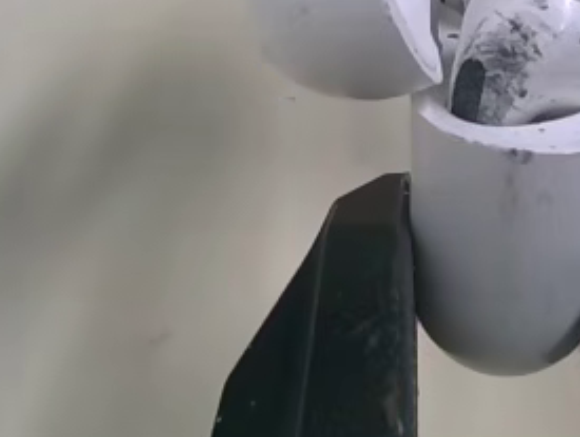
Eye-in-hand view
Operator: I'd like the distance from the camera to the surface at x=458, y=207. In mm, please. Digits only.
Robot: 72
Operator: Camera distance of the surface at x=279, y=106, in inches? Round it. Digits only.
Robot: 13
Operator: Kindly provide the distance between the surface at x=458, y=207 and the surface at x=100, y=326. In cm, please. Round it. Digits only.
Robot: 16
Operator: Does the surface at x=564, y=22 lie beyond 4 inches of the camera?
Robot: no
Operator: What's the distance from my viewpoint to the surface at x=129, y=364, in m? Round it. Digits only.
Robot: 0.21
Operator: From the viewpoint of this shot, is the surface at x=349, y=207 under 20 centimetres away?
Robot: yes
